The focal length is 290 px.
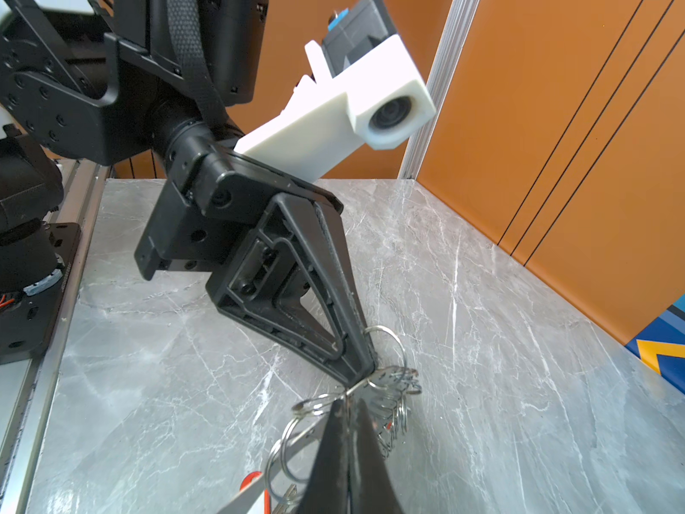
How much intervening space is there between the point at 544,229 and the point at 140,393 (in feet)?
2.271

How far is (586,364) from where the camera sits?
408mm

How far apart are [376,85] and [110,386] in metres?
0.316

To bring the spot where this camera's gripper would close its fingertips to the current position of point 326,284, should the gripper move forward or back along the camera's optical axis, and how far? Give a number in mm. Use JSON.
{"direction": "forward", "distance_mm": 27}

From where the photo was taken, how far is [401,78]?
0.105 meters

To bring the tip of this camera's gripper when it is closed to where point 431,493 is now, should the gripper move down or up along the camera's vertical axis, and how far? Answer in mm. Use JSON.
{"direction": "down", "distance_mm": 142}

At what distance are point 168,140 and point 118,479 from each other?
0.756ft

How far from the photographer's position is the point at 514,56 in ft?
1.928

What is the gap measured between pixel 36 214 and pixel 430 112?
0.353 metres

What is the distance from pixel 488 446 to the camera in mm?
292

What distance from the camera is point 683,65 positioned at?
392 mm

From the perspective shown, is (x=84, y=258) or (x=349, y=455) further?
(x=84, y=258)

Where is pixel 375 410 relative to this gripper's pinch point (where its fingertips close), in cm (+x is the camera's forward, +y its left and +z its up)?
(2.8, -1.3, -1.3)

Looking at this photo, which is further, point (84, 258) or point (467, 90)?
point (467, 90)

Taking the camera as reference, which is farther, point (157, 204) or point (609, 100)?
point (609, 100)

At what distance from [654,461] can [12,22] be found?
2.040 ft

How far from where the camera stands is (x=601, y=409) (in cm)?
35.5

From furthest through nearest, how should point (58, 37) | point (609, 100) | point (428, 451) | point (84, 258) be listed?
point (609, 100) → point (84, 258) → point (428, 451) → point (58, 37)

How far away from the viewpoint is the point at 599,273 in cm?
51.0

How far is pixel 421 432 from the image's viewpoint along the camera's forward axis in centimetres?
28.8

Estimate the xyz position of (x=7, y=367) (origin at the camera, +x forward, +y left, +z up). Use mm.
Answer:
(259, 291, -90)

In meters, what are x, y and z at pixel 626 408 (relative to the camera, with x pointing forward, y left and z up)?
(0.365, -0.362, -0.180)

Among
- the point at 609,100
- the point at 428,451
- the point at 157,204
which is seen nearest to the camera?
the point at 157,204

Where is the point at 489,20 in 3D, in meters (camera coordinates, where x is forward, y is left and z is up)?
(0.623, -0.329, 0.496)

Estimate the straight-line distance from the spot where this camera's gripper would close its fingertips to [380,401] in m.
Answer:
0.032

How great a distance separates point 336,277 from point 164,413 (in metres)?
0.231

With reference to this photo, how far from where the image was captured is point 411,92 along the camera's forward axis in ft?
0.360
